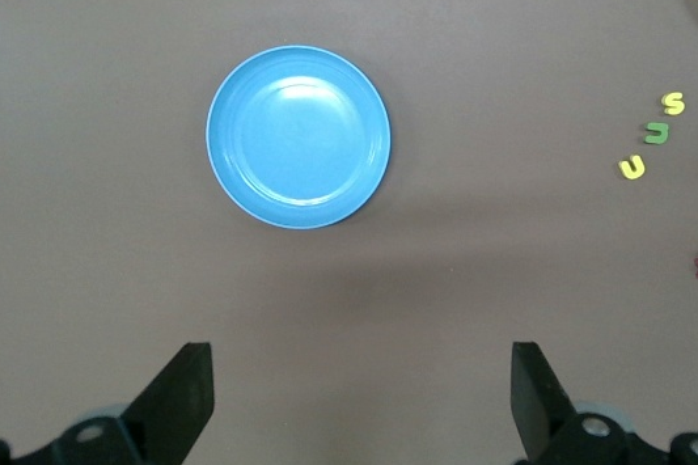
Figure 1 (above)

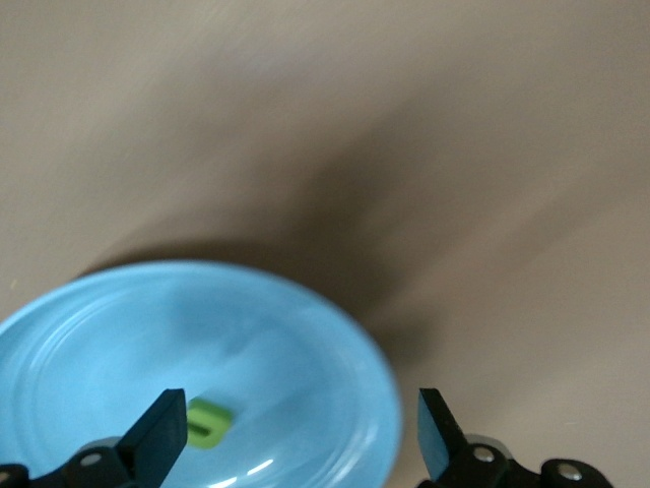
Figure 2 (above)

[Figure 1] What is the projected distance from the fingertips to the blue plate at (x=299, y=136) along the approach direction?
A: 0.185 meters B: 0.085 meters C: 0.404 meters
C
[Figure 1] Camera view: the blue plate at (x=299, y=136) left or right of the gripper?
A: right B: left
B
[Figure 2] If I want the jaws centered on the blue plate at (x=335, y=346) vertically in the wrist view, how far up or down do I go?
Up 0.015 meters.
